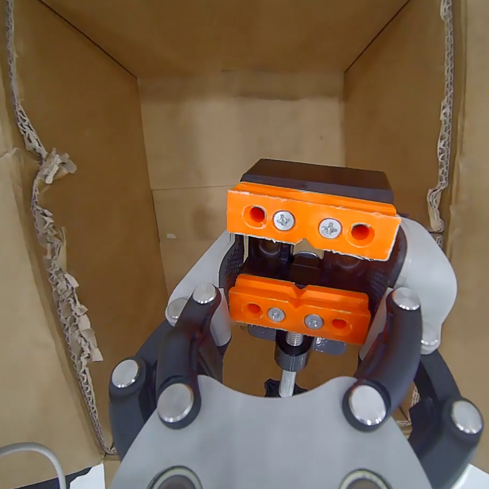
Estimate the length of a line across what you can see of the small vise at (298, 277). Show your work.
Physical span ≈ 6.1 cm
Edge pixels: (236, 277), (397, 277)
Apparent span = 397 - 236 = 161 px
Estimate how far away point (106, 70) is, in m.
0.209
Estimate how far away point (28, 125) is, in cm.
13.1
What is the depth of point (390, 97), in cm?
18.8
